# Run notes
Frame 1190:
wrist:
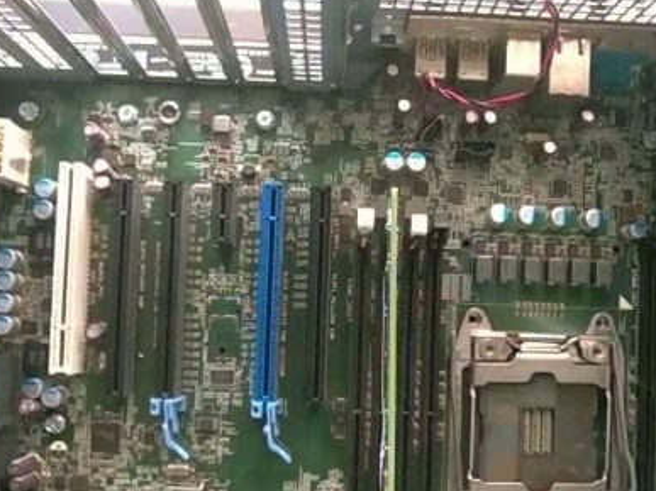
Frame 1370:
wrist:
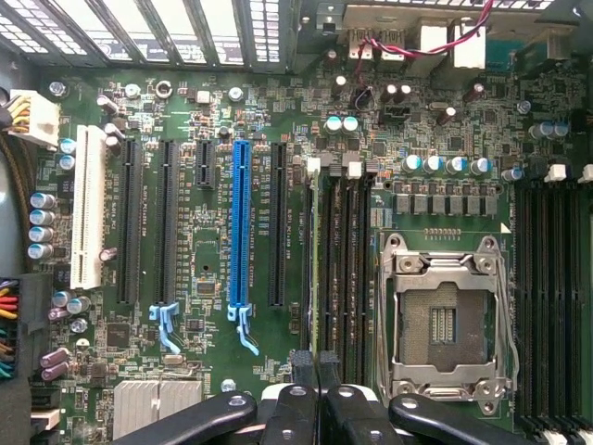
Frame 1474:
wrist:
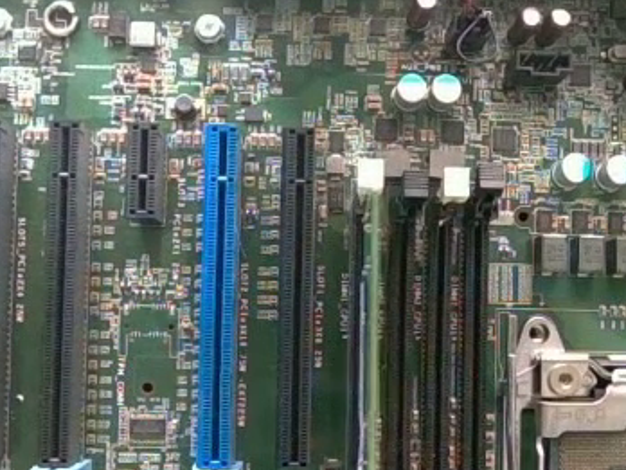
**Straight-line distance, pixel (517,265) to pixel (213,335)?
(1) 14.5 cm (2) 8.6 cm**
2

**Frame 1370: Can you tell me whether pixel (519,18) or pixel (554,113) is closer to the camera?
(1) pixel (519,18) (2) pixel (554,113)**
1

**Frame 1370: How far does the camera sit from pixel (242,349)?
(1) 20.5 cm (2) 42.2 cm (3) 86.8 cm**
1

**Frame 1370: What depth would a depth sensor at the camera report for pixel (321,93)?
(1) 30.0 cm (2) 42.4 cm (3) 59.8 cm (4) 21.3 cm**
4

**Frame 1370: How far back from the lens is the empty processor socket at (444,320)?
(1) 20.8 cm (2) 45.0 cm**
1

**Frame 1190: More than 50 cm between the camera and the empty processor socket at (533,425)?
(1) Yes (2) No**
2

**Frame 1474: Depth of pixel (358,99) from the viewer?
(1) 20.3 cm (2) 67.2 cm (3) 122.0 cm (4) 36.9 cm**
1

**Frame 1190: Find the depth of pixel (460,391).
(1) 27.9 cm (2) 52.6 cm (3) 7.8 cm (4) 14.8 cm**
1

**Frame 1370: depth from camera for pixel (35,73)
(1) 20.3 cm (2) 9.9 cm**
1

